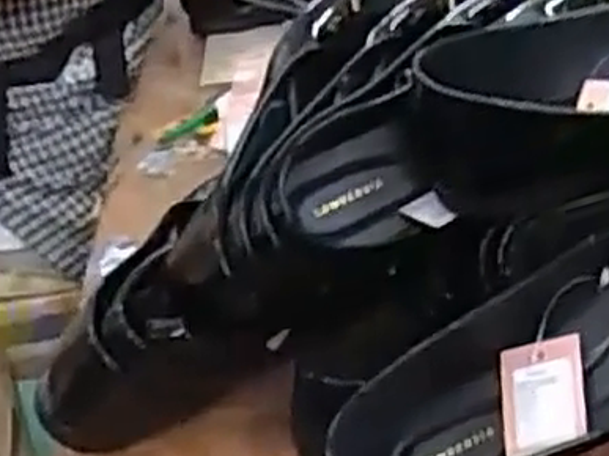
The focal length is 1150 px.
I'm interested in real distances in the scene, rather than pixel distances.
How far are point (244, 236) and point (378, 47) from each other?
0.136 meters

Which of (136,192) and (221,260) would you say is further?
(136,192)

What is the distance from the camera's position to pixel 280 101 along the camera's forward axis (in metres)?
0.647

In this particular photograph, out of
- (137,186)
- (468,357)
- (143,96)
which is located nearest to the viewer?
(468,357)

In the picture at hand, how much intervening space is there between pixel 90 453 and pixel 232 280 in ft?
0.437

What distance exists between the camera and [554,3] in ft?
1.882

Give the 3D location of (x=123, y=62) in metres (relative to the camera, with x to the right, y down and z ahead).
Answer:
(-0.173, -0.159, 1.139)

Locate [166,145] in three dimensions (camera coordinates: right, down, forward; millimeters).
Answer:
(-108, -64, 922)

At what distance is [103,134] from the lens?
1.101m

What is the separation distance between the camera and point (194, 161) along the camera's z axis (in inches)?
35.68

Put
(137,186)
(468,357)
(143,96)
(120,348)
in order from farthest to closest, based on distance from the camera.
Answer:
(143,96) → (137,186) → (120,348) → (468,357)

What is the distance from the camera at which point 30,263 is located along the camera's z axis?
3.805 ft

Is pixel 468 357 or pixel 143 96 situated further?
pixel 143 96

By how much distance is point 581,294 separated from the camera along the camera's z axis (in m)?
0.506

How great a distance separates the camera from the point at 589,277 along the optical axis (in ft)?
1.644

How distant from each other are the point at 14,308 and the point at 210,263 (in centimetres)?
63.2

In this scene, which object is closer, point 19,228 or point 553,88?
point 553,88

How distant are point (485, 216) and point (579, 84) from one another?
78 millimetres

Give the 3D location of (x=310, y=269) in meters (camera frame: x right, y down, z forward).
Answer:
(0.003, 0.020, 0.554)

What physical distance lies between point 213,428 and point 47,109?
551 mm

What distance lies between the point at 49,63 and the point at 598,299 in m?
0.721

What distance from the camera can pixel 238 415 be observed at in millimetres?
632

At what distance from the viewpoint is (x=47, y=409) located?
0.600 metres
